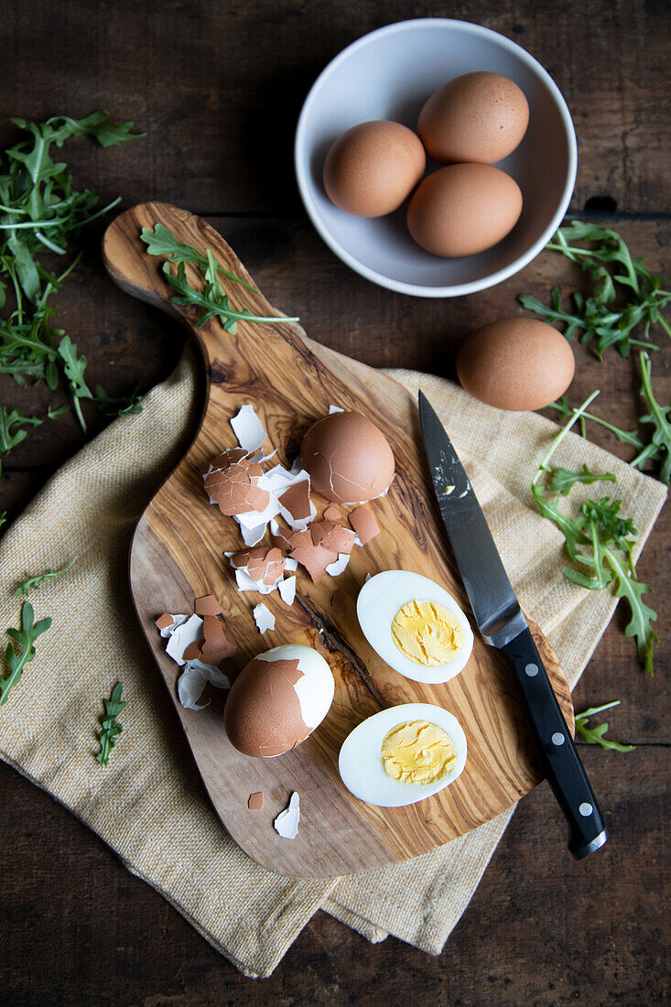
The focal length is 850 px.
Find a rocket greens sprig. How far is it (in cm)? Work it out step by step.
Pixel: (600, 546)
Edge pixels: (551, 444), (652, 672)
Span in the image = sqrt((652 - 551)^2 + (672 - 444)^2) = 249 px
Physical span: about 12.1 cm
Depth = focal length * physical span / span in the image = 850 * 12.1 / 249 = 41.3 cm
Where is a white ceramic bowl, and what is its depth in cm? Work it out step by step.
Pixel: (401, 98)
Edge pixels: (359, 39), (514, 271)
Span in the image = sqrt((514 - 359)^2 + (271 - 39)^2) = 279 px
Physical span: about 13.3 cm
Depth = focal length * physical span / span in the image = 850 * 13.3 / 279 = 40.5 cm
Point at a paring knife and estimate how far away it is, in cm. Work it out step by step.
Pixel: (508, 633)
Edge pixels: (419, 395), (592, 851)
Span in the image = sqrt((592 - 419)^2 + (851 - 395)^2) = 488 px
Physical span: about 22.0 cm
Depth = focal length * physical span / span in the image = 850 * 22.0 / 488 = 38.3 cm
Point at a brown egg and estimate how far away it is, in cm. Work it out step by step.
Pixel: (516, 363)
Edge pixels: (457, 363), (574, 363)
Span in the image = 574 - 457 = 117 px
Physical span: about 5.5 cm
Depth = focal length * physical span / span in the image = 850 * 5.5 / 117 = 40.0 cm
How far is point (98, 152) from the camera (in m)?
0.430
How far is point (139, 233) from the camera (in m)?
0.404
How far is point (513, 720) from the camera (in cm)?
39.0
